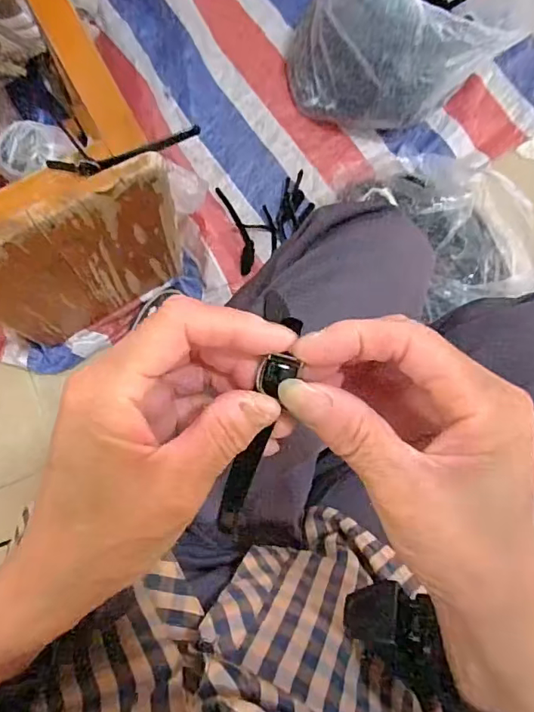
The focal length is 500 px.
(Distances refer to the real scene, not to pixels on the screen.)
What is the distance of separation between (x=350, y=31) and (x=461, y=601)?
70.0 cm

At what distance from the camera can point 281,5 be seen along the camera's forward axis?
0.819m

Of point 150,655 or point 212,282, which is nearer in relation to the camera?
point 150,655

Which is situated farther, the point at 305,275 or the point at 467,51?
the point at 467,51

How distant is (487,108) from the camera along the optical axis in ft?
2.693

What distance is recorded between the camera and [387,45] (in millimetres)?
659

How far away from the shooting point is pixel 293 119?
788mm

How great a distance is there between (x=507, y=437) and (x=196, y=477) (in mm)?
108

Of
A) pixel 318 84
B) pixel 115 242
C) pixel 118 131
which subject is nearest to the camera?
pixel 118 131

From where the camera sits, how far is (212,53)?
0.776 metres

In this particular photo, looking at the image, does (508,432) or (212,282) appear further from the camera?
(212,282)

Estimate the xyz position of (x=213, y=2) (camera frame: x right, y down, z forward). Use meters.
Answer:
(-0.087, -0.560, 0.801)

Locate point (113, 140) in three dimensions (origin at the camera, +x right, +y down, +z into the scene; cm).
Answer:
(-13.5, -18.8, 43.2)

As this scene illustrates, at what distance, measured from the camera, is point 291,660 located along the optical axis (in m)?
0.261

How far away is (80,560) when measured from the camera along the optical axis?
0.167m

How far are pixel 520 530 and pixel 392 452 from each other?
48 millimetres

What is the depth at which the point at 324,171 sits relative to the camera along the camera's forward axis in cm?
78.4

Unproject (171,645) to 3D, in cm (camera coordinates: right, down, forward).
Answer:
(-5.1, 15.2, 25.6)

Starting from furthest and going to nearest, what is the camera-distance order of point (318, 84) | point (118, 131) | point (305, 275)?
point (318, 84)
point (118, 131)
point (305, 275)

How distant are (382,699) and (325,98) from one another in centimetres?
73.1

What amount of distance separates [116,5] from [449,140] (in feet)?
1.815

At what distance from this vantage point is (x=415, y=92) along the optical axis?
703mm

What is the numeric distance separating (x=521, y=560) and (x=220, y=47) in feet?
2.761
